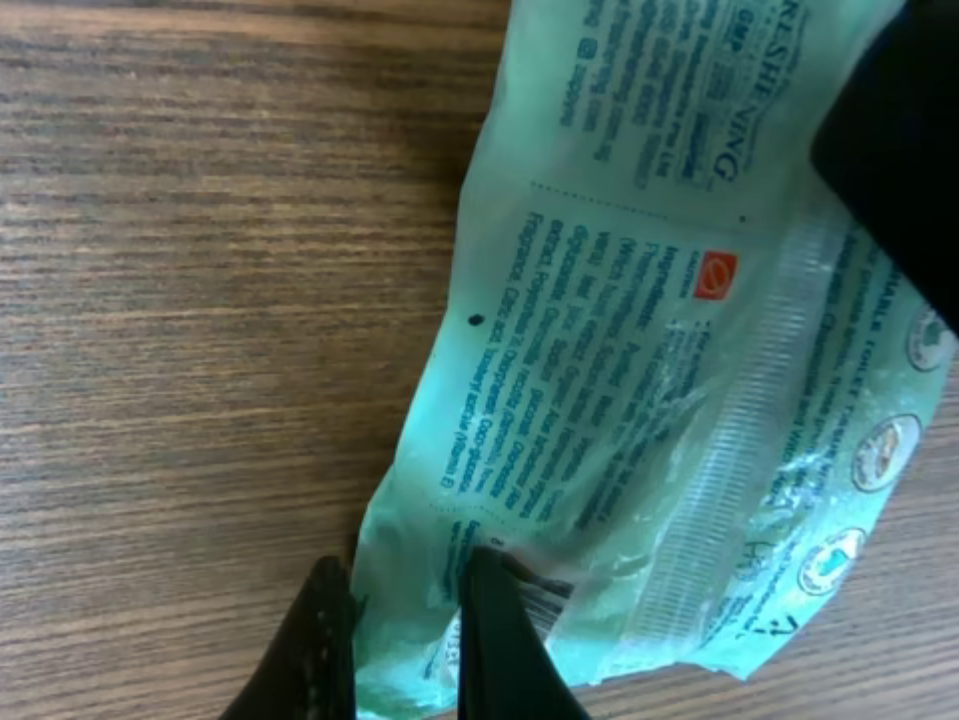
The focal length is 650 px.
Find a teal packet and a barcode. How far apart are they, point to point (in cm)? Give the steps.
Teal packet: pixel (676, 399), depth ≈ 8.7 cm
Barcode: pixel (544, 593), depth ≈ 9.7 cm
Difference in the image plane ≈ 3.4 cm
Depth difference = 9.7 − 8.7 = 1.0 cm
Total distance = √(difference in the image plane² + depth difference²) = √(3.4² + 1.0²) = 3.5 cm
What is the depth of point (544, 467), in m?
0.089
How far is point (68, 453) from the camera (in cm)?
8.6
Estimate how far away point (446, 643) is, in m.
0.095
